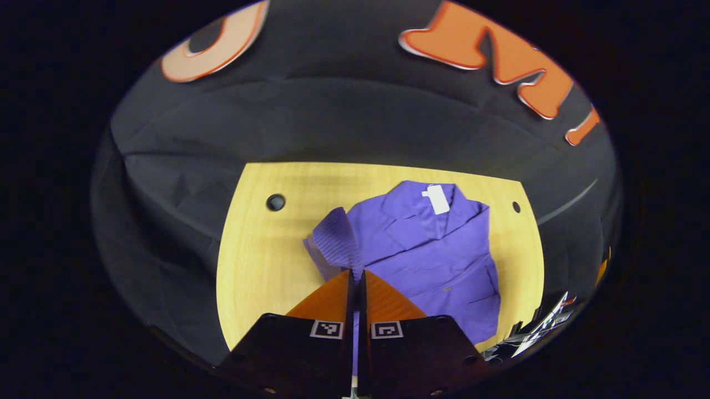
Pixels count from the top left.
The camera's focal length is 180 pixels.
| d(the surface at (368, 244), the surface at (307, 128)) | 33 cm |
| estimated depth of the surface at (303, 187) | 46 cm |
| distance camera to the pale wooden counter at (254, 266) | 35 cm |
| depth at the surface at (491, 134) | 29 cm |
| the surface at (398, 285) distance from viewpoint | 35 cm |
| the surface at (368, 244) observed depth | 41 cm |
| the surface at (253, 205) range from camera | 42 cm |
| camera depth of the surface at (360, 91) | 24 cm |
